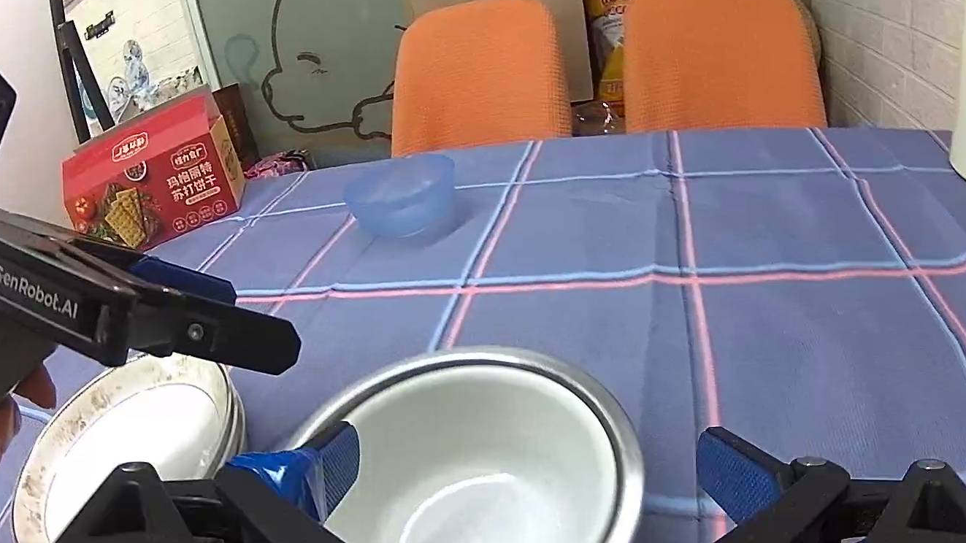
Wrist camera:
How wide is the translucent blue bowl at pixel (401, 200), for grasping purposes?
1) 6.4 cm
2) 9.5 cm
2

What distance is the red cracker box at pixel (152, 178) from the camera at?
1) 76.9 cm
2) 53.9 cm
2

Find the real distance, not the image one, between the red cracker box at pixel (152, 178) and the translucent blue bowl at pixel (401, 200).
1) 74.9 cm
2) 38.5 cm
2

The white bowl at pixel (477, 477) is how far from the steel bowl at pixel (608, 411)?
1) 14.5 cm
2) 7.2 cm
3) 3.6 cm
2

